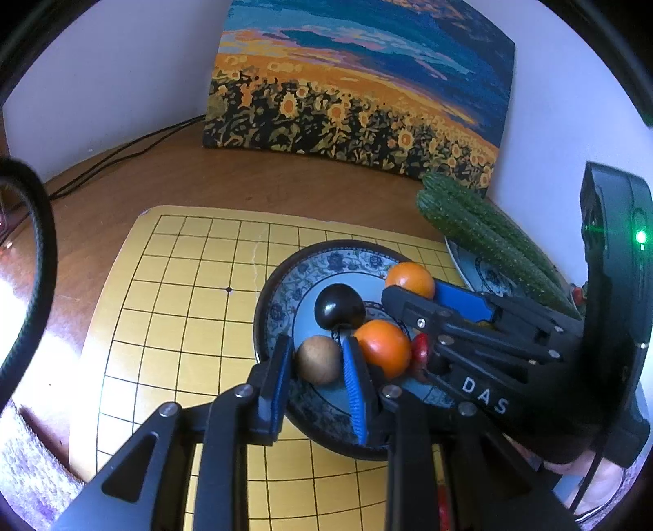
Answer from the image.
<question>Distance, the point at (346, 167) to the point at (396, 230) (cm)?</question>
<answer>Roughly 12.6 centimeters in a straight line.</answer>
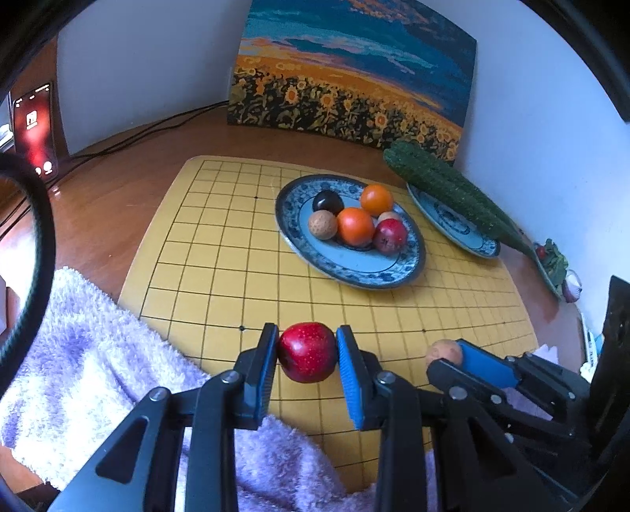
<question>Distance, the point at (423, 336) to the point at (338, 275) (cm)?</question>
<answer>Roughly 8.7 centimeters in a straight line.</answer>
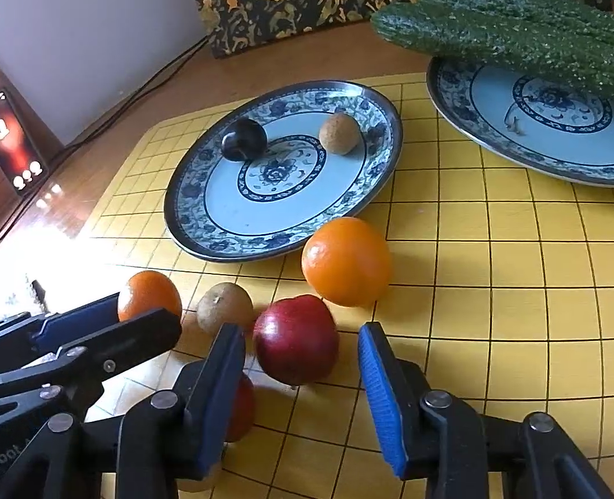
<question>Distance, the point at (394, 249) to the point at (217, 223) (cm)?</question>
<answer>Roughly 9.9 centimeters in a straight line.</answer>
